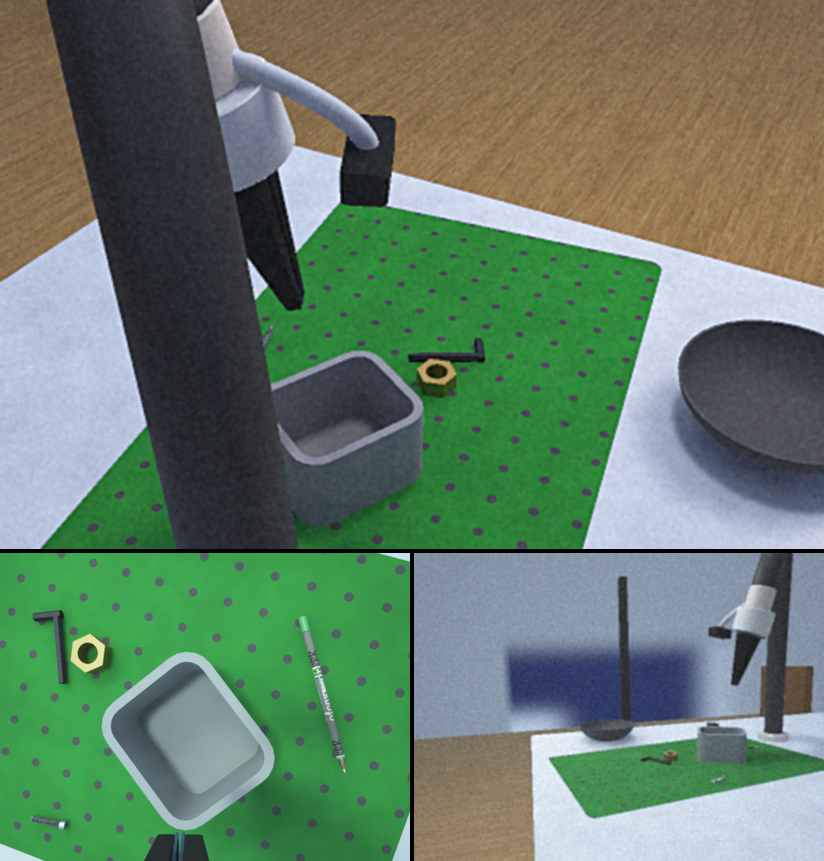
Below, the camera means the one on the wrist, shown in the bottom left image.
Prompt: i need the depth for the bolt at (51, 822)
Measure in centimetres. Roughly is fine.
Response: 31

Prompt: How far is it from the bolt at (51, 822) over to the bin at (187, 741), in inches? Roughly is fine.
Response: 6

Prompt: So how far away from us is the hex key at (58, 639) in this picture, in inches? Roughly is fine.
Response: 12

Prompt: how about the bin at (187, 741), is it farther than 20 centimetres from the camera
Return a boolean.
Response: True

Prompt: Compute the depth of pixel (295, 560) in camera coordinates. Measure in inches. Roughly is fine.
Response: 11

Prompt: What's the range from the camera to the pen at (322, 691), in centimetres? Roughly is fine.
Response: 28

